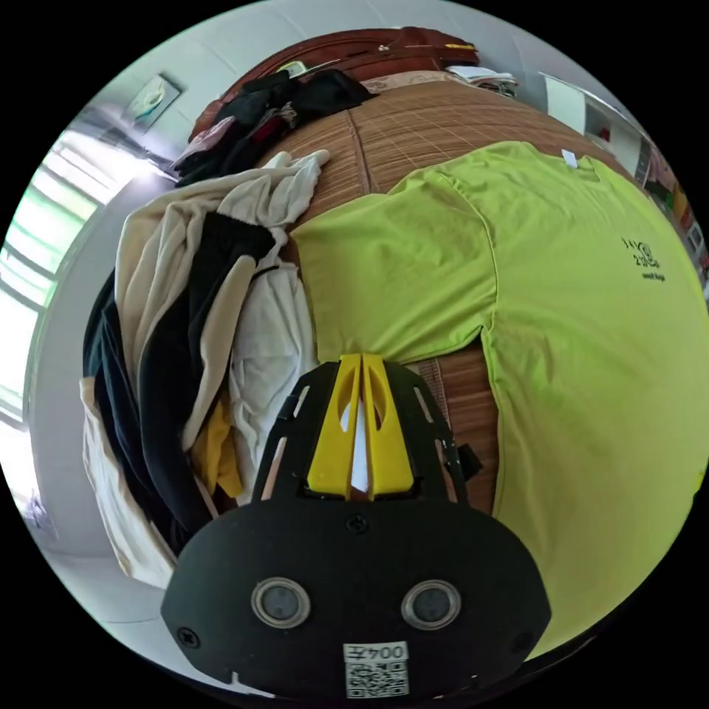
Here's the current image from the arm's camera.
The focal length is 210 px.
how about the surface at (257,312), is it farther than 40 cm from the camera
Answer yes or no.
no
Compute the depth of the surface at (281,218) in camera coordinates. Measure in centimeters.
27.6 cm
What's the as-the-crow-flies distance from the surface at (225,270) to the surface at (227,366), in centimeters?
9.7 cm
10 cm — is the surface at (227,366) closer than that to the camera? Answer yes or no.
no
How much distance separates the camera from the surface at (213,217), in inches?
7.4 in
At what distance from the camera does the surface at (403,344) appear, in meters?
0.175 m
